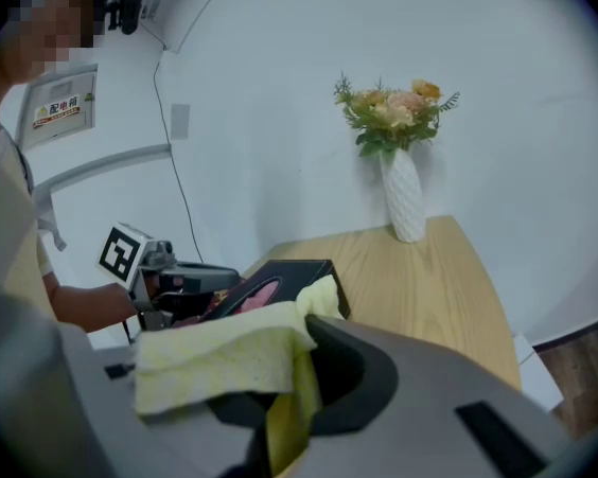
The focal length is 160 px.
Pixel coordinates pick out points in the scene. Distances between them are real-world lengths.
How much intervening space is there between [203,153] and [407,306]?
3.254 ft

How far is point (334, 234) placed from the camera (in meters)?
0.51

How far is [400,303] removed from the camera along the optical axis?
0.19 meters

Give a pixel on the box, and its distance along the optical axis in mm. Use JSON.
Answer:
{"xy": [271, 276], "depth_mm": 209}

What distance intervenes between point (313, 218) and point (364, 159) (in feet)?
0.80

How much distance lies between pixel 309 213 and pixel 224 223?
20.93 inches

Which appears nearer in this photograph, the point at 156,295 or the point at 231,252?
the point at 156,295

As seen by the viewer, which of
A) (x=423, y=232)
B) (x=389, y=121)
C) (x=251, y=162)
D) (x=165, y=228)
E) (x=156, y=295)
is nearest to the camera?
(x=156, y=295)

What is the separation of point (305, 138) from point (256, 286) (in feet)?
1.43

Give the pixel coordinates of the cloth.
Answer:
(220, 357)

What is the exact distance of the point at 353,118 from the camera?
243mm

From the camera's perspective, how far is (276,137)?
474mm

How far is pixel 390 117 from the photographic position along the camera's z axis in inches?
7.67

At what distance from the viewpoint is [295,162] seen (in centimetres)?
48.0

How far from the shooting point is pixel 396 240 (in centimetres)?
33.2

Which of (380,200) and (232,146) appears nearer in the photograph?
(380,200)

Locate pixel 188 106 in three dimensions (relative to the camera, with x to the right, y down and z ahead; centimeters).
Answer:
(-61.0, -72.3, 61.8)

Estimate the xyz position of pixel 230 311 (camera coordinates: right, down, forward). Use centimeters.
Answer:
(-8.2, 8.7, 17.5)

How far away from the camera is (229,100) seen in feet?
1.61
